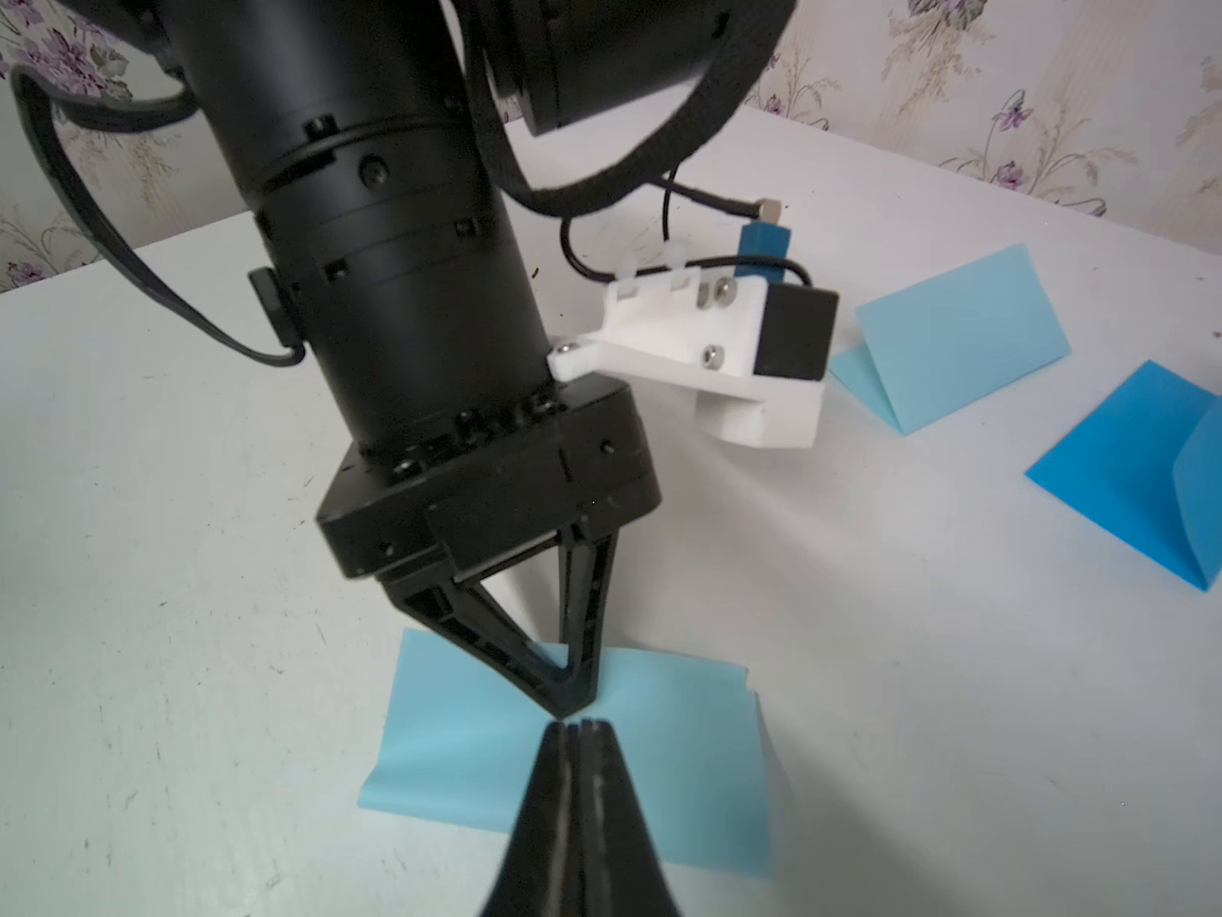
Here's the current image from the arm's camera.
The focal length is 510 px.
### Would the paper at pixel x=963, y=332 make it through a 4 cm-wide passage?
no

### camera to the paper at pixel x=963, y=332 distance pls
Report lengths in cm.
25.9 cm

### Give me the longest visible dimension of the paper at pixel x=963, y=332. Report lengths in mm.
118 mm

